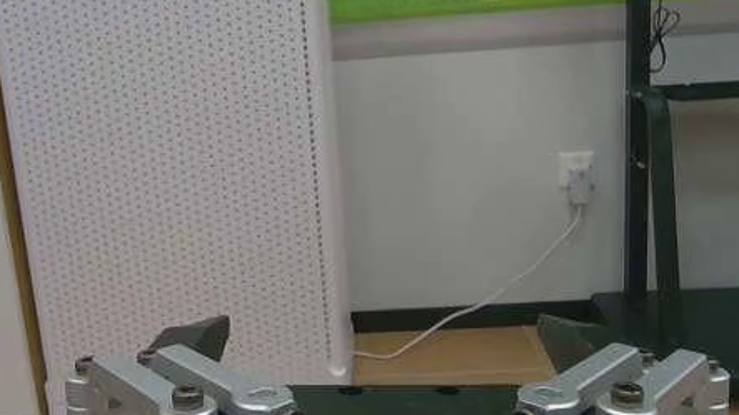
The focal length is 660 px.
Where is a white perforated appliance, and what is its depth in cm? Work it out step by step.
Position in the image: (157, 110)
Edge pixels: (10, 139), (332, 94)
Size in the image = √((332 − 10)² + (139 − 94)²) = 325 px
Real size ≈ 55.2 cm
Distance = focal length × real size ÷ size in the image = 660 × 55.2 ÷ 325 = 112.1 cm
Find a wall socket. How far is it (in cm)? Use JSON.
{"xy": [578, 174], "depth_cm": 154.5}
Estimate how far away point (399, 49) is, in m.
1.54
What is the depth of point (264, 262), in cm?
113.3
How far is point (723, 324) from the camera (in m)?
1.37
